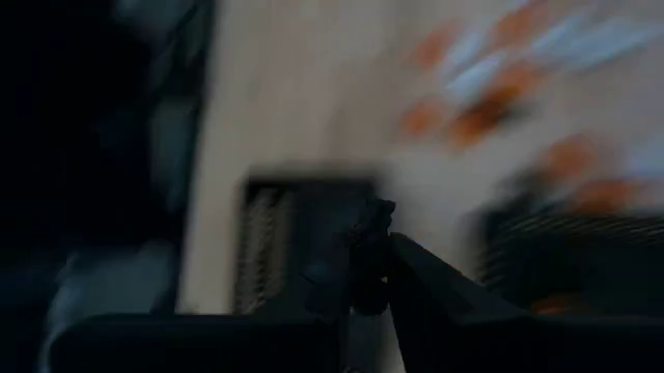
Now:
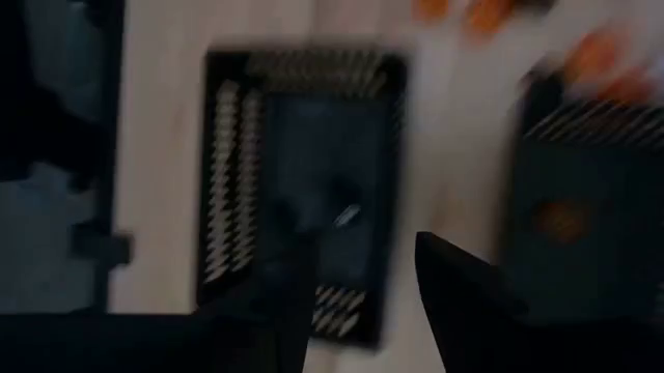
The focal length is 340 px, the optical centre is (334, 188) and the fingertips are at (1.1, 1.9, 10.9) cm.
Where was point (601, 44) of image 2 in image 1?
[570, 154]
